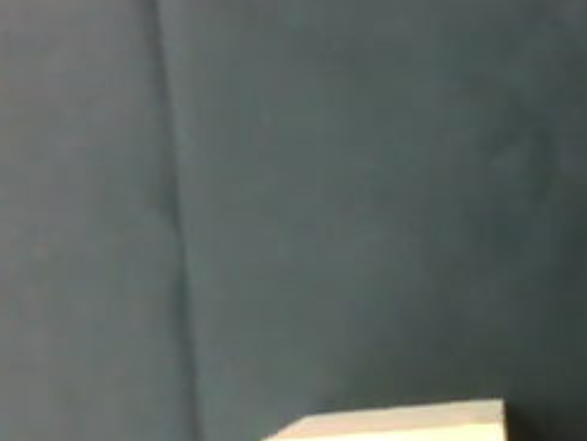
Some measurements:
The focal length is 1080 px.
Q: Checking: how far is pixel (x=288, y=391) from my camera right now? Roughly is fine.
A: The camera is 13 inches from pixel (x=288, y=391).
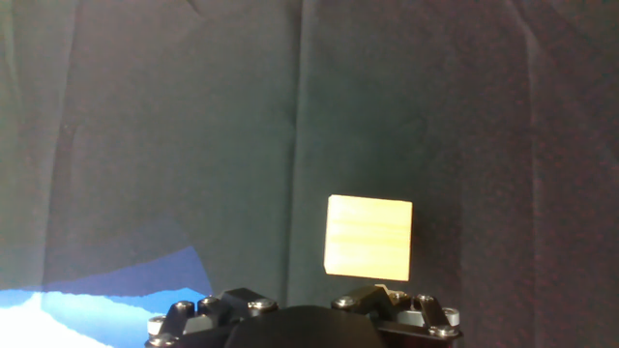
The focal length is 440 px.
Q: Checking: how far is the block @ (x=368, y=237) from my camera right now? Roughly is fine.
A: The camera is 13 inches from the block @ (x=368, y=237).
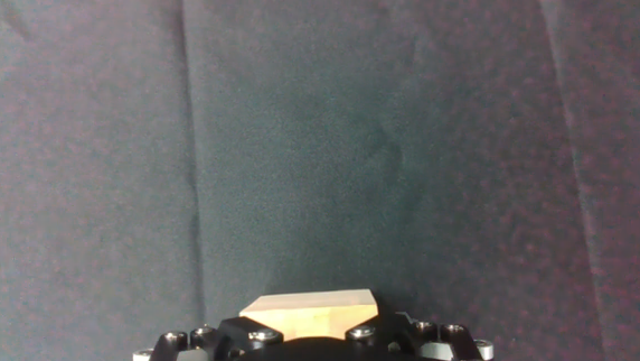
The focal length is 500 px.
Q: Checking: how far is pixel (x=240, y=221) from my camera right now? Roughly is fine.
A: The camera is 11 inches from pixel (x=240, y=221).
